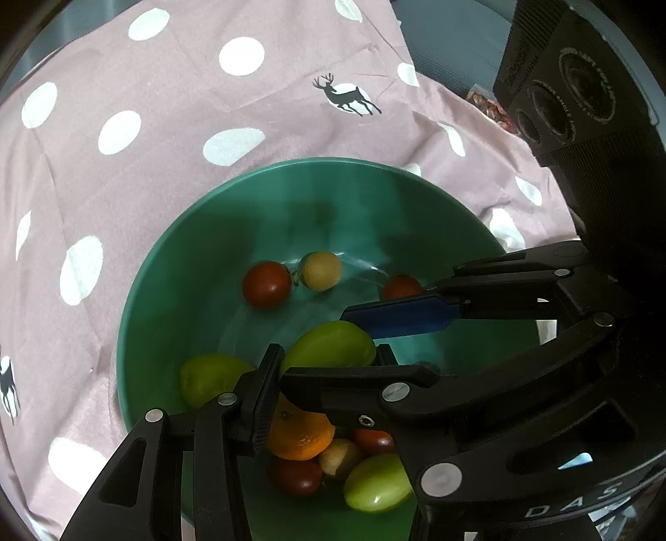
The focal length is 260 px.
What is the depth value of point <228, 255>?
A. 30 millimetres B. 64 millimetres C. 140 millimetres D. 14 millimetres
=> C
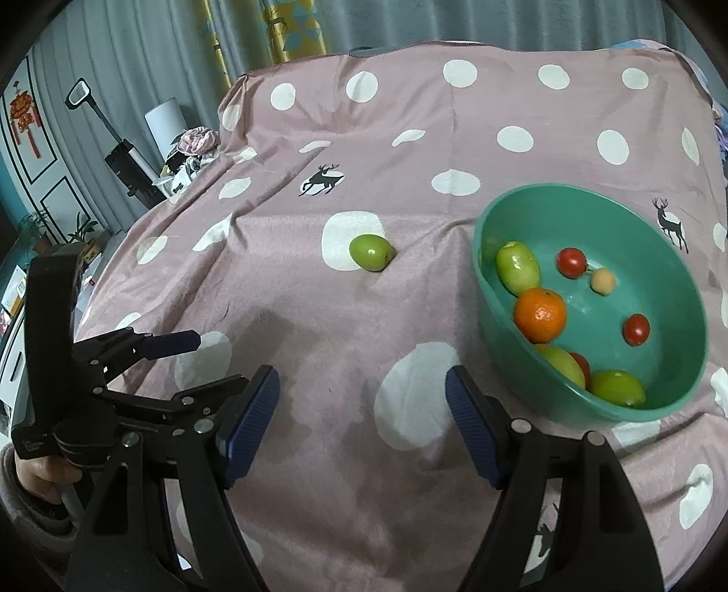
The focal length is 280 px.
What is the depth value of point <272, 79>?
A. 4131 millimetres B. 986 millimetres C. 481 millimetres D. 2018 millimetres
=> C
